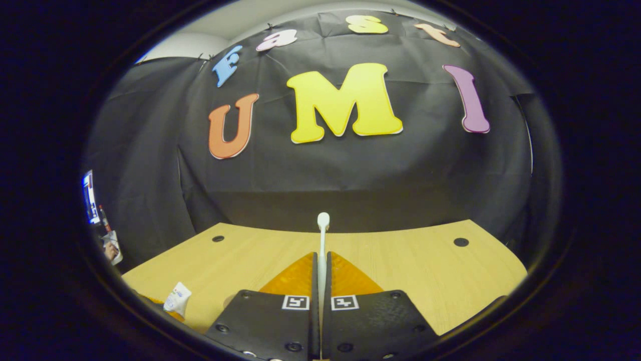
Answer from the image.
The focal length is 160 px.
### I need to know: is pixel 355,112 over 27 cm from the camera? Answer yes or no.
yes

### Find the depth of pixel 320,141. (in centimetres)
Pixel 320,141 sits about 47.7 cm away.

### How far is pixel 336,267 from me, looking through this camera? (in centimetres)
Roughly 11.0 cm from the viewpoint.

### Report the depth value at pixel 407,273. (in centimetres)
About 27.2 cm from the camera.

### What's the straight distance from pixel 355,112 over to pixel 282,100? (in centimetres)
Roughly 27.7 cm.

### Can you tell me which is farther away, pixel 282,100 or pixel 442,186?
The farther one is pixel 282,100.

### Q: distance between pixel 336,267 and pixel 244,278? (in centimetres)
I get 33.6 cm.

